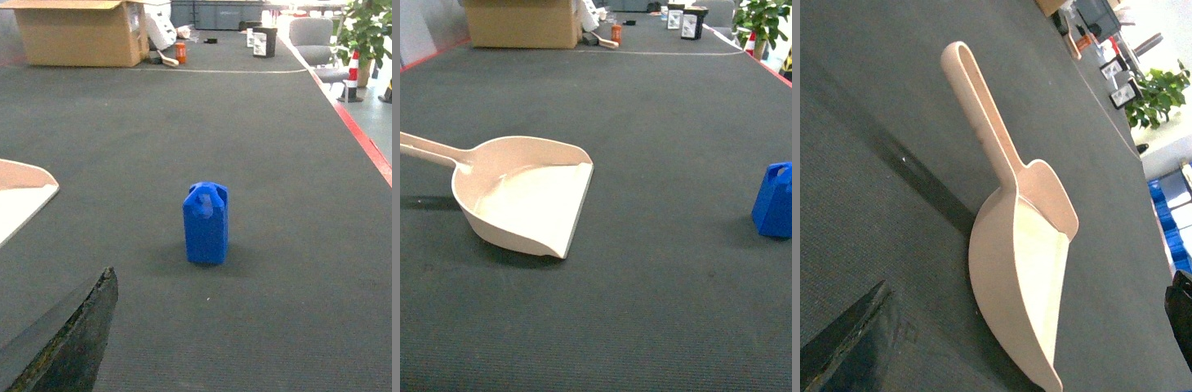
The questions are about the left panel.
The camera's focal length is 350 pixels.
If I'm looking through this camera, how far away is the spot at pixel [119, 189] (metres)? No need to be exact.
About 0.60 m
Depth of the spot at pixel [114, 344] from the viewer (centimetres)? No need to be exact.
About 33 cm
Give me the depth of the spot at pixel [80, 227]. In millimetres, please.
About 502 mm
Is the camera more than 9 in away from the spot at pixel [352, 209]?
Yes
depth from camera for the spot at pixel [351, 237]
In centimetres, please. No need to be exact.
About 46 cm
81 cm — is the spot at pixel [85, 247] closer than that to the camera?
Yes
